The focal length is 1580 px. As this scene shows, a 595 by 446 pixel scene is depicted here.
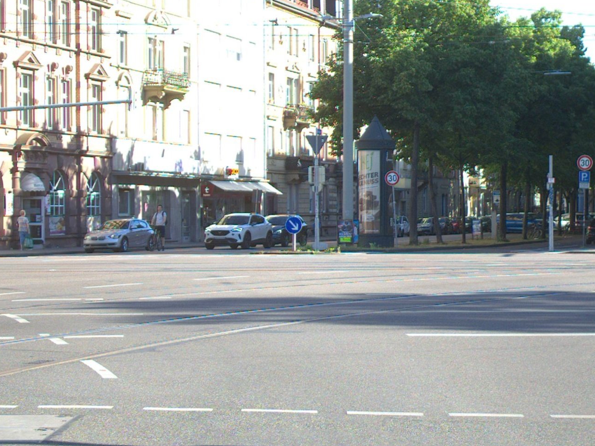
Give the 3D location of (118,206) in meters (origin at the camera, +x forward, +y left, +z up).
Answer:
(76.54, 8.61, 0.80)

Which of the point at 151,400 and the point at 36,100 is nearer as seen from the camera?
the point at 151,400

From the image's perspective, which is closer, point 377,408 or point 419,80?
point 377,408

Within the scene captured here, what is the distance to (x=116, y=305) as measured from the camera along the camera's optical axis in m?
21.3

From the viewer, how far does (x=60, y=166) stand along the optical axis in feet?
231

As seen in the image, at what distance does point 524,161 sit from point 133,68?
1997 cm

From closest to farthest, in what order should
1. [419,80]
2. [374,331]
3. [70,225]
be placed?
[374,331] < [419,80] < [70,225]

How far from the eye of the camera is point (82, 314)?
1940 cm

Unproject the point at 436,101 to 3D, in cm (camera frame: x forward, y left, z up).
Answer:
(6837, -599, 523)

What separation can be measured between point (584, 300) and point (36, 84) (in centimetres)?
4972

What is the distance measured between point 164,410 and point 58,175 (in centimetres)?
6019

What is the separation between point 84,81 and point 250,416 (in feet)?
209

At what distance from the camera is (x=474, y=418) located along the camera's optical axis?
35.3ft

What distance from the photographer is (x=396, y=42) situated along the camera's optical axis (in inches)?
2664

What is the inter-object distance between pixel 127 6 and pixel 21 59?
1070 centimetres

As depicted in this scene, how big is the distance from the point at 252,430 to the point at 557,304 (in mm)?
12181

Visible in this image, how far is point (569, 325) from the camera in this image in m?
18.5

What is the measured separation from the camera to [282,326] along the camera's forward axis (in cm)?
1808

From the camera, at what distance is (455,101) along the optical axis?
69.1 m

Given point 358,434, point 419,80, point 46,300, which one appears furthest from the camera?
point 419,80

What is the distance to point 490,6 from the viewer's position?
227 ft

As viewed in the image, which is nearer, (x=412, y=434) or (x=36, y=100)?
(x=412, y=434)

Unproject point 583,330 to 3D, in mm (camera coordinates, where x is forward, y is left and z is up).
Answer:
(17904, -3250, -1208)
